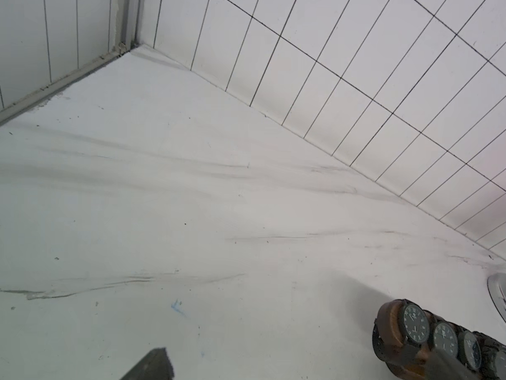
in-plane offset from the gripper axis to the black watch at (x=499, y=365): 24.5 cm right, then 22.3 cm down.
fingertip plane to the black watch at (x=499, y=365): 15.2 cm.
